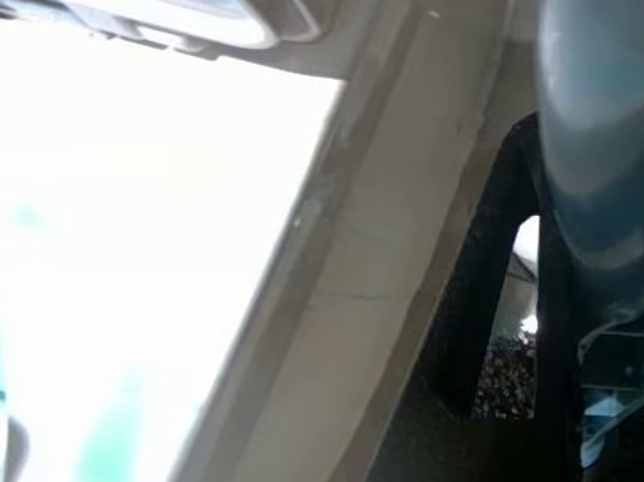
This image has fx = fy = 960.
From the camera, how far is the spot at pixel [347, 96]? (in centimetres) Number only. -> 34.2
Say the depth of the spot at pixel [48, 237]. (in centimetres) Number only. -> 37.0
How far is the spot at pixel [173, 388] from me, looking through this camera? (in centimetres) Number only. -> 34.9
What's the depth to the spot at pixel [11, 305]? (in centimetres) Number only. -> 37.2
